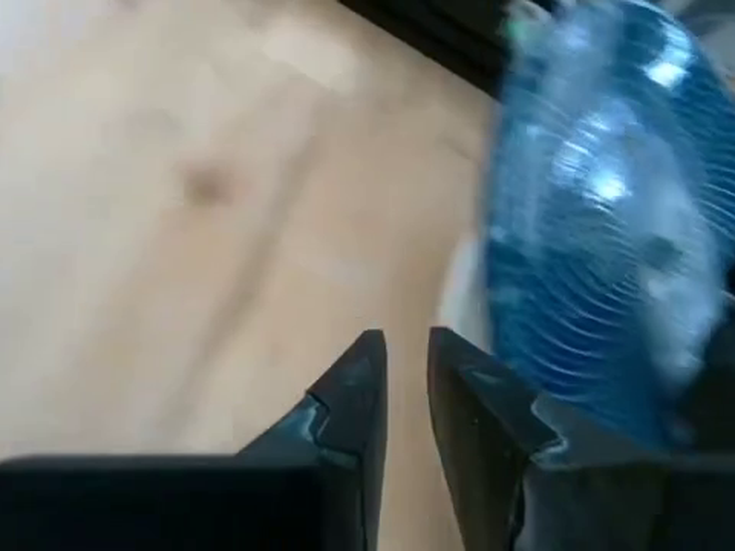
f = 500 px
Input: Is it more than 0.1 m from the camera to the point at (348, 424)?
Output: no
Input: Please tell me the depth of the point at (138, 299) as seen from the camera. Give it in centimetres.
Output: Estimated at 14.3 cm.
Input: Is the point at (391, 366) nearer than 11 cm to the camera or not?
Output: no
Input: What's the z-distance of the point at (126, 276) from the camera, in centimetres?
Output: I'd estimate 14.4 cm.
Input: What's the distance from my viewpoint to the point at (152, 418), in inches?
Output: The depth is 5.1 in.
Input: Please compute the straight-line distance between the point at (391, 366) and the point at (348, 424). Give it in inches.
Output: They're about 4.3 in apart.
